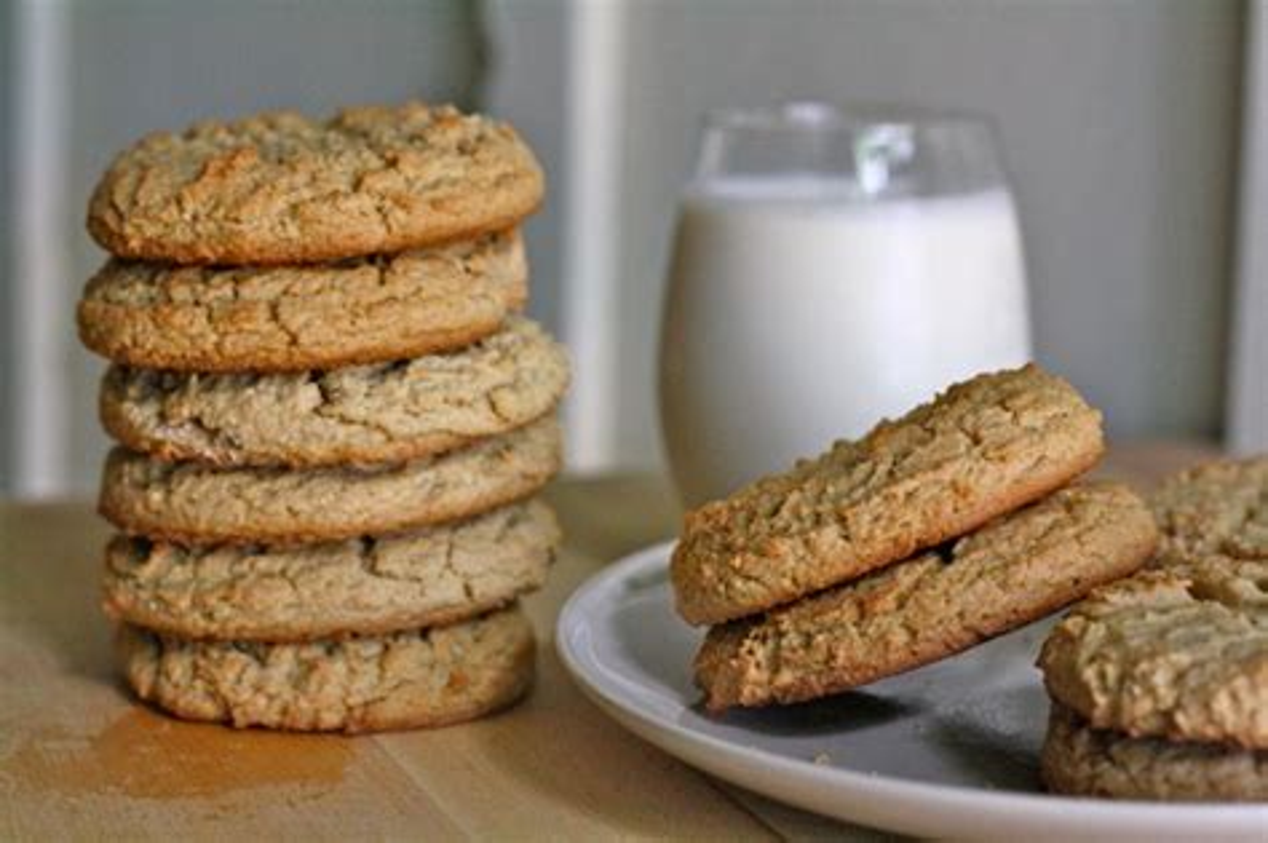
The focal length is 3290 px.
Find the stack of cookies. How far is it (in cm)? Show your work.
Position in the image: (325, 416)
Edge pixels: (314, 121), (330, 726)
Size in pixels = sqrt((330 - 314)^2 + (726 - 121)^2) = 605 px
Real size ≈ 10.4 cm
Depth = focal length * real size / size in pixels = 3290 * 10.4 / 605 = 56.6 cm
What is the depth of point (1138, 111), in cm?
87.9
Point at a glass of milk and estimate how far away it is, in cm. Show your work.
Position in the image: (833, 285)
Edge pixels: (667, 445), (988, 129)
Size in pixels = sqrt((988 - 667)^2 + (445 - 129)^2) = 450 px
Real size ≈ 9.6 cm
Depth = focal length * real size / size in pixels = 3290 * 9.6 / 450 = 70.2 cm
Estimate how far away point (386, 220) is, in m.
0.56
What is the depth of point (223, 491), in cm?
56.4
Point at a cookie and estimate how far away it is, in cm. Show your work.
Position in the image: (932, 603)
Edge pixels: (702, 689), (1146, 517)
Size in pixels = sqrt((1146 - 702)^2 + (689 - 517)^2) = 476 px
Real size ≈ 7.6 cm
Depth = focal length * real size / size in pixels = 3290 * 7.6 / 476 = 52.5 cm
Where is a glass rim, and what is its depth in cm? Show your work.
Position in the image: (841, 116)
Edge pixels: (704, 116), (993, 121)
Size in pixels = sqrt((993 - 704)^2 + (121 - 116)^2) = 289 px
Real size ≈ 6.4 cm
Depth = focal length * real size / size in pixels = 3290 * 6.4 / 289 = 72.9 cm
